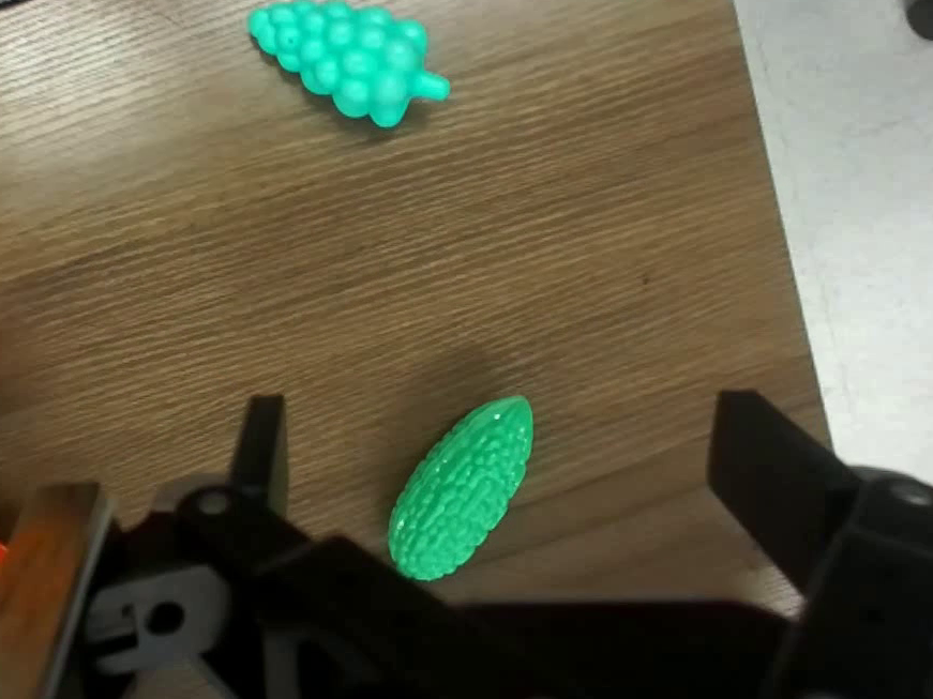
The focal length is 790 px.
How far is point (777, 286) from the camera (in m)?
0.370
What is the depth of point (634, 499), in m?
0.382
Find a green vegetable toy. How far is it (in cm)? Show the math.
Position in the image: (355, 50)
Edge pixels: (248, 26), (449, 88)
Size in pixels = √((449 - 248)² + (88 - 26)²) = 210 px
Real size ≈ 8.7 cm
Distance from the camera = focal length × real size / size in pixels = 790 × 8.7 / 210 = 32.7 cm
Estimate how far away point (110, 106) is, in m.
0.334
